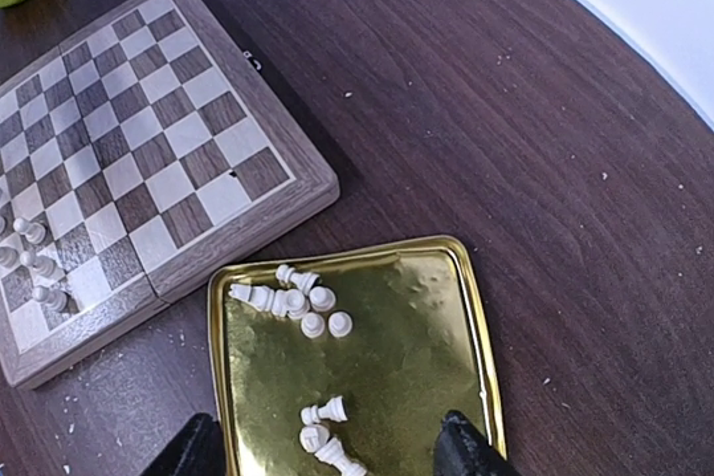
distance, fingertips to the board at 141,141 (centimetres) ... 28.7
the pawn at 35,231 side relative to gripper (left/right) ... left
Euclidean distance to the gold tray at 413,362 from fingertips (centimetres) ... 19.8
remaining stroke from the fingertips to the pawn at 35,231 (centimetres) ... 19.2
